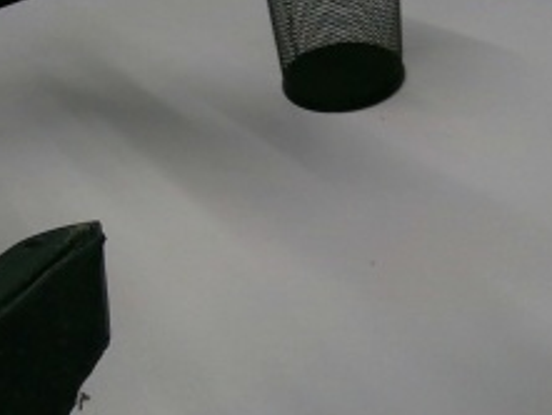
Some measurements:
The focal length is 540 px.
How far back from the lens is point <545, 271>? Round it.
roughly 22 cm

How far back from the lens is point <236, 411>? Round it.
roughly 21 cm

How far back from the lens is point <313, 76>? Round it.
roughly 33 cm

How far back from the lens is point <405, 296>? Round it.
roughly 23 cm

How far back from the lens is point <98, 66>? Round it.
roughly 45 cm

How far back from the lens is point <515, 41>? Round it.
roughly 36 cm

